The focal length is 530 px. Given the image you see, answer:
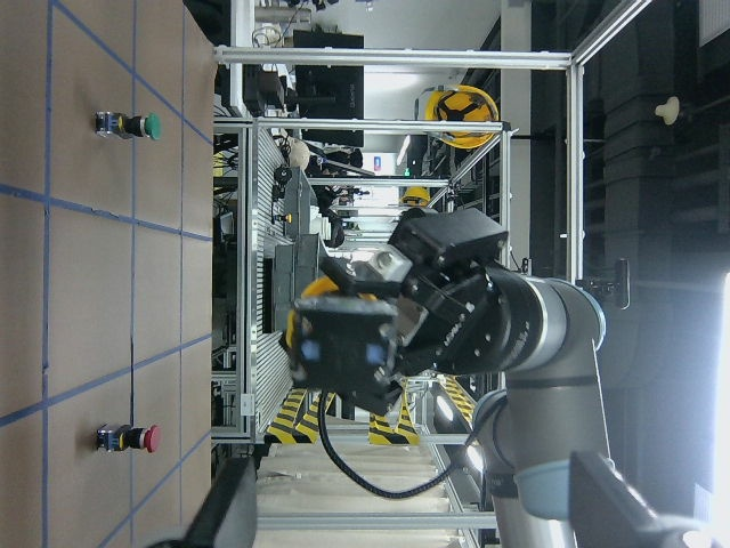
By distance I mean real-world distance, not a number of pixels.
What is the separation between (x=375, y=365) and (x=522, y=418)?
0.205m

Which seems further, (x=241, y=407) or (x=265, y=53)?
(x=241, y=407)

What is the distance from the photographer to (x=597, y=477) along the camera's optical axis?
0.425ft

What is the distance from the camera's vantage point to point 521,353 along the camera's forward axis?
0.394 meters

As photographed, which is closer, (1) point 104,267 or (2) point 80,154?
(2) point 80,154

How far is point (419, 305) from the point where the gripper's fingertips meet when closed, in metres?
0.186

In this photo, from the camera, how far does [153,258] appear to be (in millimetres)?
942

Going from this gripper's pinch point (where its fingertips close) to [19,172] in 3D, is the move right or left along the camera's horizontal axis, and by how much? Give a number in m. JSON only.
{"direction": "left", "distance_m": 0.385}

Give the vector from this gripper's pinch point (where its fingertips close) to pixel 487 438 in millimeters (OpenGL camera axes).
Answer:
(103, -100, -353)

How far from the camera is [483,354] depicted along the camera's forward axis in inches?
14.40

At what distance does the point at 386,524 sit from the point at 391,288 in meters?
1.643

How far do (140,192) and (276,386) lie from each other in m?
1.667

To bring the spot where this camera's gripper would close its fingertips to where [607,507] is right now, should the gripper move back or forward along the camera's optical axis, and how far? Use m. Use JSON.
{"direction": "back", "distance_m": 0.038}

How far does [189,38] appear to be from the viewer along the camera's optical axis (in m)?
1.125

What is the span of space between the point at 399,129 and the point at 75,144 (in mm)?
1438

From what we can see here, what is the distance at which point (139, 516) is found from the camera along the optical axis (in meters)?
0.904

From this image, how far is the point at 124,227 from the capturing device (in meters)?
0.827

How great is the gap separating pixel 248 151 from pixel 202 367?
3.181ft

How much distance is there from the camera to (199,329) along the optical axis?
122.9cm

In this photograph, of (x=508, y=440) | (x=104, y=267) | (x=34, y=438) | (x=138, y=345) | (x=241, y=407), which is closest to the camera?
(x=508, y=440)

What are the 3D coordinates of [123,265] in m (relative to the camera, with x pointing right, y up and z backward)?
(-0.381, 0.017, -0.825)

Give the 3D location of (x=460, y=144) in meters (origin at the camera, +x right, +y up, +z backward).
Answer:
(0.362, 0.518, -2.080)

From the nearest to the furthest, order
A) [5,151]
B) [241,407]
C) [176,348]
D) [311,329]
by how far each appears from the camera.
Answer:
[311,329], [5,151], [176,348], [241,407]

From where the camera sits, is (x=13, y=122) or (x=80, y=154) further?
(x=80, y=154)

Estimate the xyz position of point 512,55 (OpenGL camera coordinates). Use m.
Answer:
(0.366, 0.559, -1.340)

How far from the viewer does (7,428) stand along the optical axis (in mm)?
551

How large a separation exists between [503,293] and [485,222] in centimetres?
5.2
